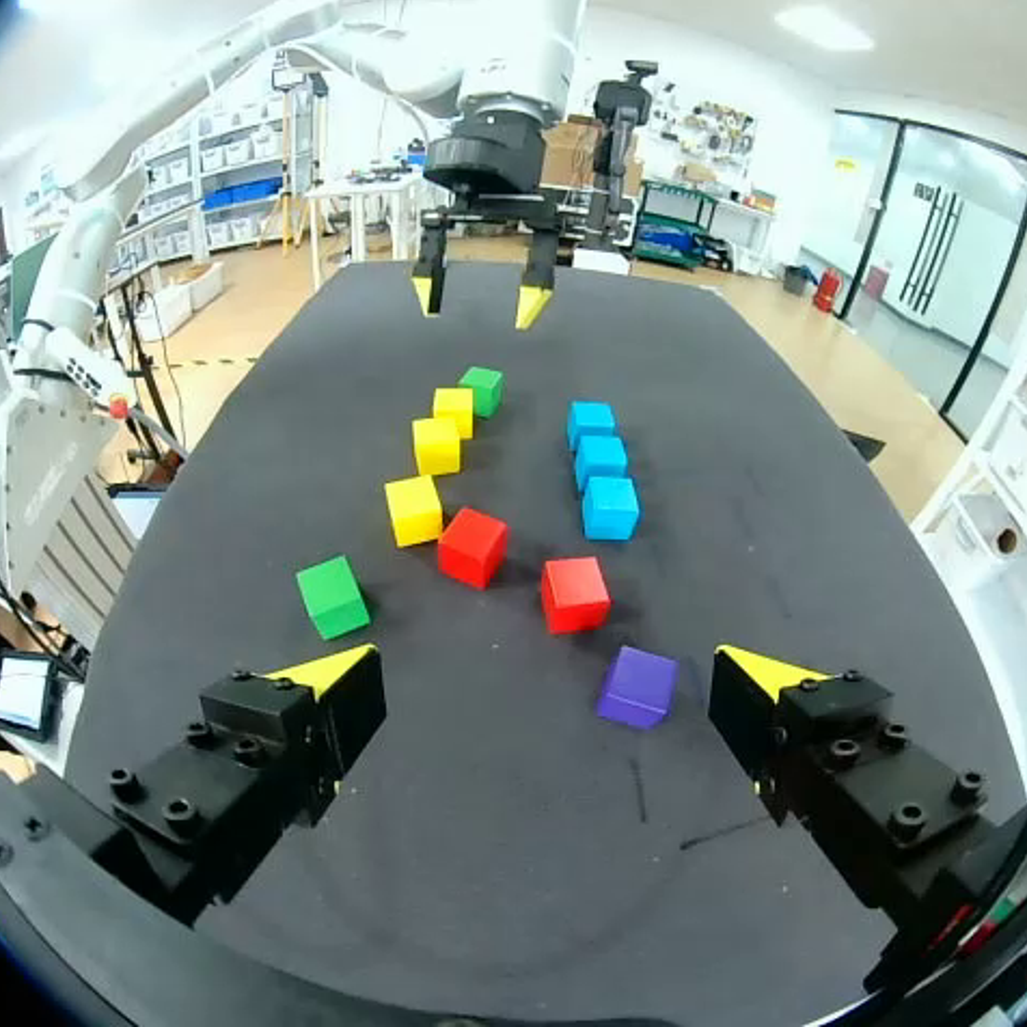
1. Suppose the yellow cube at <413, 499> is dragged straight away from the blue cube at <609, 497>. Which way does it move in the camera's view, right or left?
Left.
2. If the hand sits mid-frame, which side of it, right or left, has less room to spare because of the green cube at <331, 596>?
Left.
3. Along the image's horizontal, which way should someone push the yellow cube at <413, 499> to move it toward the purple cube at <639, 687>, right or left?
Right.
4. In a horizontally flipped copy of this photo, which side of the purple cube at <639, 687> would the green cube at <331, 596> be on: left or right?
Right.
